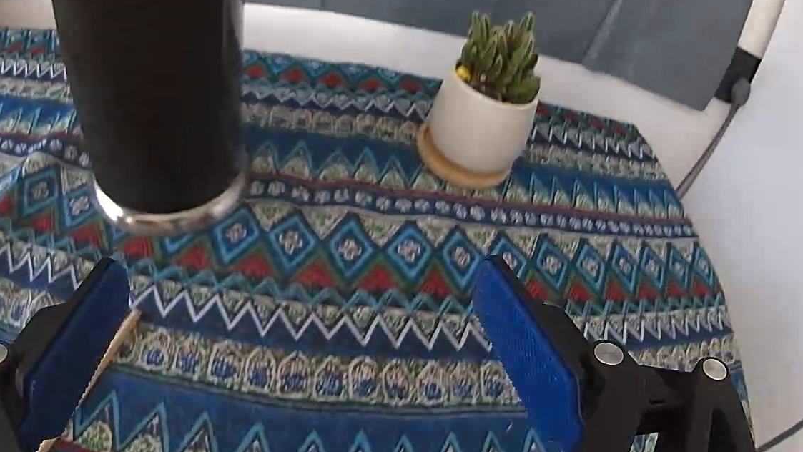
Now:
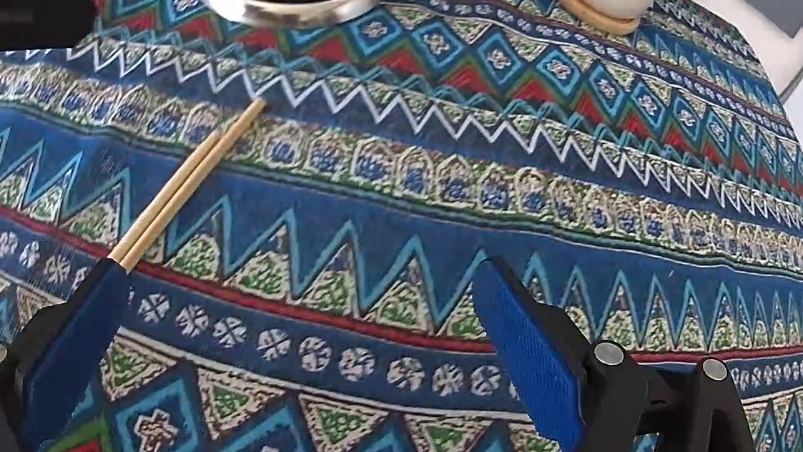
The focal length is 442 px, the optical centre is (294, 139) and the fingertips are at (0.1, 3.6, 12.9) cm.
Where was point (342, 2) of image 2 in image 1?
[209, 205]
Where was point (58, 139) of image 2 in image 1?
out of view
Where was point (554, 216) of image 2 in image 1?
[384, 397]
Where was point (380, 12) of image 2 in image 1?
[243, 211]
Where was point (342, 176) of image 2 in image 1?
[201, 376]
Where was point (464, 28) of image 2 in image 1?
[319, 220]
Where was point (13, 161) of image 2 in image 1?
out of view
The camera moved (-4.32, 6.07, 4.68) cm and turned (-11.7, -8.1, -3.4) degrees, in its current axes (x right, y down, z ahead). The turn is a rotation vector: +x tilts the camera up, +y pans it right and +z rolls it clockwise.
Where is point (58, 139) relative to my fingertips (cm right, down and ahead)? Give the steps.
In image 1: out of view, so can't triangulate
Depth by eye ~ 18.6 cm
Right of the camera ~ -11.1 cm
Down from the camera ~ 0.0 cm
From the fingertips = (right, down, depth) - fingertips = (-11.1, 0.0, 18.6) - (0.1, 3.6, 12.9) = (-11.2, -3.6, 5.7) cm
If I closed now, would that point be between the fingertips? no
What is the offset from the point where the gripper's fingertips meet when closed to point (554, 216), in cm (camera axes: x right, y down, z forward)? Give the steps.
In image 1: (384, 397)
Lens distortion: too large to triangulate
Depth by eye ~ 16.3 cm
Right of the camera ~ 11.1 cm
Down from the camera ~ 3.3 cm
From the fingertips = (right, down, depth) - fingertips = (11.1, 3.3, 16.3) - (0.1, 3.6, 12.9) = (11.0, -0.3, 3.4) cm
If I closed now, would that point be between the fingertips? no
